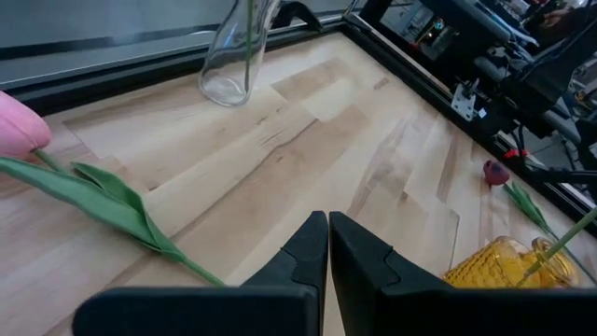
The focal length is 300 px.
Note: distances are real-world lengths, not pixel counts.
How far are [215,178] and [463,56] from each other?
88.1cm

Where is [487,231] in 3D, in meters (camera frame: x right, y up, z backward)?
(0.259, -0.085, -0.417)

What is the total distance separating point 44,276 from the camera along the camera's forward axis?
0.544ft

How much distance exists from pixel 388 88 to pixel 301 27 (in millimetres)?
194

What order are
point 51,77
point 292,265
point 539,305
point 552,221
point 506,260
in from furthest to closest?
point 552,221 > point 506,260 > point 51,77 > point 292,265 > point 539,305

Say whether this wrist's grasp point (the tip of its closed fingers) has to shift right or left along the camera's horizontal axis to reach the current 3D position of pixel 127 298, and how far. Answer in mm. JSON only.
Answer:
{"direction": "left", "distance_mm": 30}

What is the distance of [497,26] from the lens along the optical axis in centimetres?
80.5

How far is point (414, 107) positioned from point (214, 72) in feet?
1.320

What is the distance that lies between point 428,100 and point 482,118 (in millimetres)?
110

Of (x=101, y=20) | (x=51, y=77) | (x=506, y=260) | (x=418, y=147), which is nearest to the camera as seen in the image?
(x=51, y=77)

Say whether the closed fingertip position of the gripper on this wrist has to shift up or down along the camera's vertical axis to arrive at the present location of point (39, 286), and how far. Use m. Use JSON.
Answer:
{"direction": "down", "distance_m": 0.044}

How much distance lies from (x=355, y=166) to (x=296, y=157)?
3.25 inches

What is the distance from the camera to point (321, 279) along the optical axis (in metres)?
0.061

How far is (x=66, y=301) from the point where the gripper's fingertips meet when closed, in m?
0.158

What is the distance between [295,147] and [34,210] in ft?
0.735

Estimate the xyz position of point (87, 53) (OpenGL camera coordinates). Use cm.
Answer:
(-100.3, 54.8, -140.0)

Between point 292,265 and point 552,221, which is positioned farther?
point 552,221

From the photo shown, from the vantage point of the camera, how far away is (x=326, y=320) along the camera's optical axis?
22.7 cm

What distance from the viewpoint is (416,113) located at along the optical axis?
1.835 ft

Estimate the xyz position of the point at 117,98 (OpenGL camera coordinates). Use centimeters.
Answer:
(-16.2, 6.4, -26.4)

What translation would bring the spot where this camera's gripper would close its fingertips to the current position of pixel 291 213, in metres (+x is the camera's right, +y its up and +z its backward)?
(-0.019, -0.020, -0.166)

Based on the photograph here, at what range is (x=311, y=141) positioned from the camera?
35.6 cm

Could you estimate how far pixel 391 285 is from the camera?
0.058 meters

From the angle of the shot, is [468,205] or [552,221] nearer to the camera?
[468,205]

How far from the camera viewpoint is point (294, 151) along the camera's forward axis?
1.085 feet

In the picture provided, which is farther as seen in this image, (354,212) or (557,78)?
(557,78)

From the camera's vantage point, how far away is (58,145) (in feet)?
0.701
